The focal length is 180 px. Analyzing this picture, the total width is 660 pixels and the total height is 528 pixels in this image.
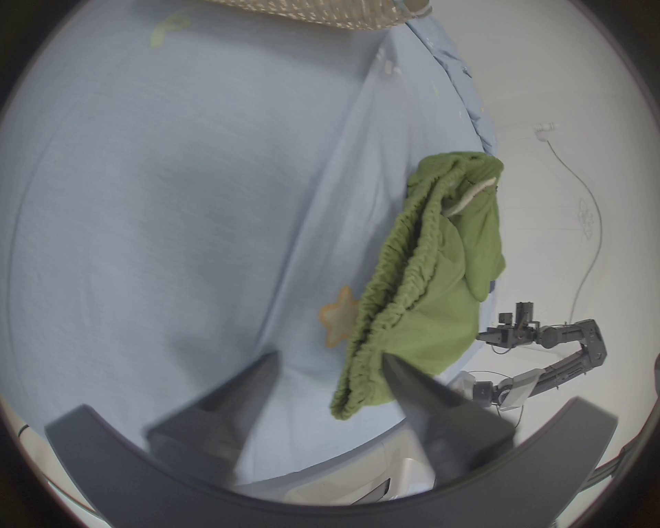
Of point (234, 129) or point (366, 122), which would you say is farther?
point (366, 122)

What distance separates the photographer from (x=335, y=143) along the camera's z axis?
0.099 meters

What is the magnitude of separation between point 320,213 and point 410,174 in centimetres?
11.7

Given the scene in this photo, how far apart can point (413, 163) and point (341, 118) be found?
0.095 meters

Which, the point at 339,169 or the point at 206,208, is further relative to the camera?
the point at 339,169

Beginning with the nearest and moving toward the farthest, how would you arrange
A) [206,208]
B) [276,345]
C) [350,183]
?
1. [206,208]
2. [276,345]
3. [350,183]

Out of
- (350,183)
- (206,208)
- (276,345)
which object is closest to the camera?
(206,208)

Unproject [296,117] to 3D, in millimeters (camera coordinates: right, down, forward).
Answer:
(-19, -83, 82)

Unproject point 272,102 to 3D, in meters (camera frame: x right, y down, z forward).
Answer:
(-0.031, -0.087, 0.073)

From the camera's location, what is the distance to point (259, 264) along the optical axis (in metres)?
0.077

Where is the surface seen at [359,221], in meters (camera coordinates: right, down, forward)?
(0.019, -0.028, 0.114)

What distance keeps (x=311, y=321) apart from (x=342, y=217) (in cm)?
6.3

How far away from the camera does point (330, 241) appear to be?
101 millimetres

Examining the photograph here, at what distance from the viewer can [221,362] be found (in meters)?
0.067

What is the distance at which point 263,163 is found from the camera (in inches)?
2.95

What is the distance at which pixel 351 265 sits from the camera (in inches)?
4.40

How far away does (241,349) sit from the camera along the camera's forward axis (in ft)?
0.236

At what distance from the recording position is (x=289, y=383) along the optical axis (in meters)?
0.091

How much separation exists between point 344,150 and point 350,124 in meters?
0.025

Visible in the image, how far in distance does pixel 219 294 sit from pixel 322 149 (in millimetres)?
94

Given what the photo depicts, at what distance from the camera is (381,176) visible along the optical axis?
12.7 centimetres

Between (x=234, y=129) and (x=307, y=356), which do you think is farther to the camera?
(x=307, y=356)

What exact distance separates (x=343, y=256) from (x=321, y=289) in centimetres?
2.5
